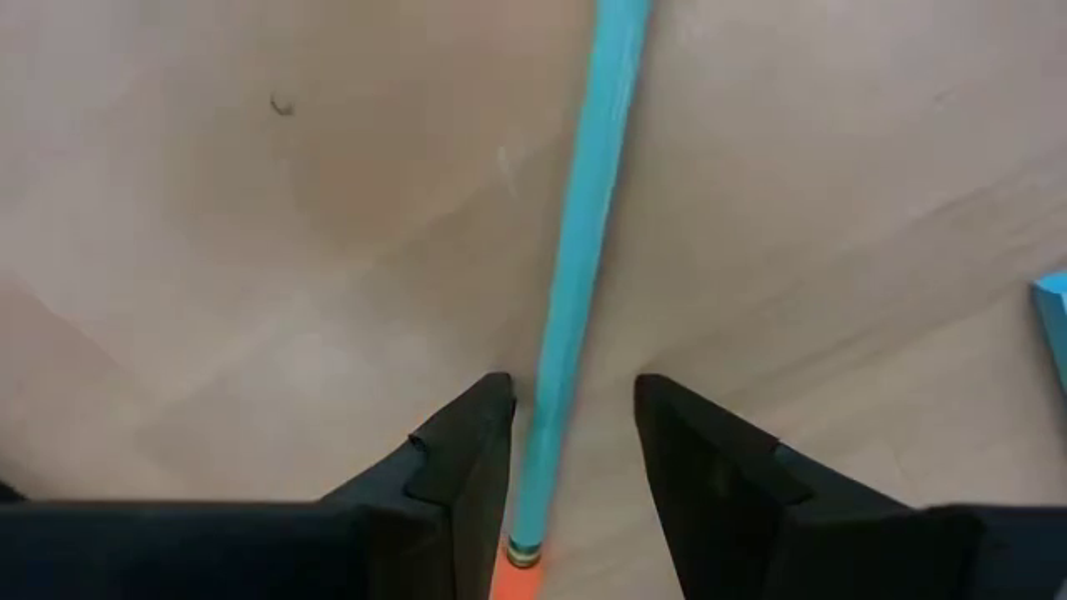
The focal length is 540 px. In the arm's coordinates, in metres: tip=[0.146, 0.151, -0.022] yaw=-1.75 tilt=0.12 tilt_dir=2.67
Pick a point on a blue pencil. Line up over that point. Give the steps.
Blue pencil: at (576, 284)
Going straight down, the gripper lands at: (586, 394)
Gap right in the image ~ -0.002 m
Gap up in the image ~ 0.025 m
Image right, in the arm's axes = (cos(yaw), sin(yaw)) = (cos(-1.75), sin(-1.75)) = (-0.178, -0.984)
Image up, in the arm's axes = (-sin(yaw), cos(yaw)) = (0.984, -0.178)
Move = gap right * image right + gap up * image up = -0.002 * (-0.178, -0.984) + 0.025 * (0.984, -0.178) = (0.025, -0.002) m
New position = tip + move = (0.146, 0.151) + (0.025, -0.002) = (0.171, 0.149) m
Distance to move = sqrt(0.025**2 + (-0.002)**2) = 0.025 m
Lined up before moving (within 0.02 m)? 0.025 >= 0.02, so no
